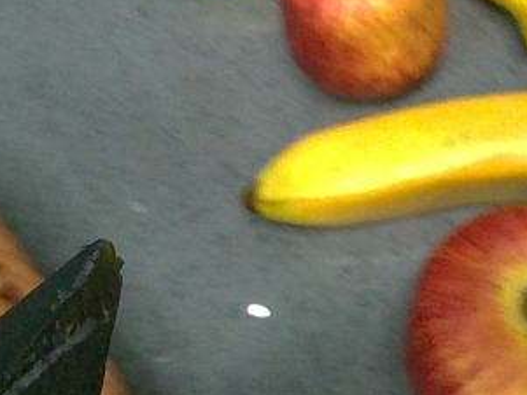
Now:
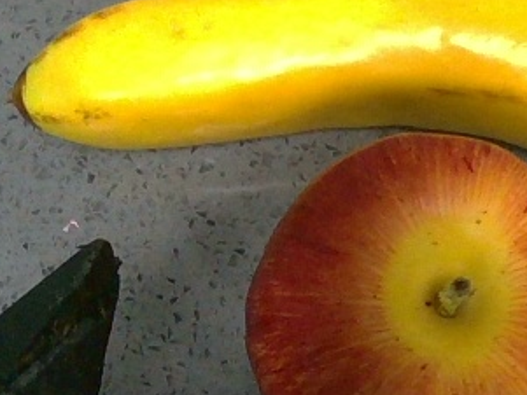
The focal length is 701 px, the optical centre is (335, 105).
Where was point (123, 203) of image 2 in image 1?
[216, 9]
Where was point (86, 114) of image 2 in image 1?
out of view
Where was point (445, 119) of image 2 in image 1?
out of view
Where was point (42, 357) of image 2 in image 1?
on the gripper
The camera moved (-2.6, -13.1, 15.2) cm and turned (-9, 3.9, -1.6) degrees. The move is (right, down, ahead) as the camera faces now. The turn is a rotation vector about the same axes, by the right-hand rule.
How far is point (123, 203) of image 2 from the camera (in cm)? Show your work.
Match in image 1: (216, 9)
Lens distortion: small
Without the rotation = (216, 9) rotated by (9, -3.9, 1.6) degrees = (165, -113)
Parallax in y = -113 - 203 = -316 px
Pixels from centre = -113 - 105 = -218 px
Depth = (focal length * move down - pixels from centre * move ahead) / parallax = (701 * (-13.1) - (-218) * 15.2) / (-316) = (-9183.1 - (-3313.6)) / (-316) = -5869.5 / (-316) = 18.6 cm
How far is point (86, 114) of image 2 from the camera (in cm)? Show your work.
Match in image 1: out of view, so can't triangulate
Estimated depth: about 16.7 cm
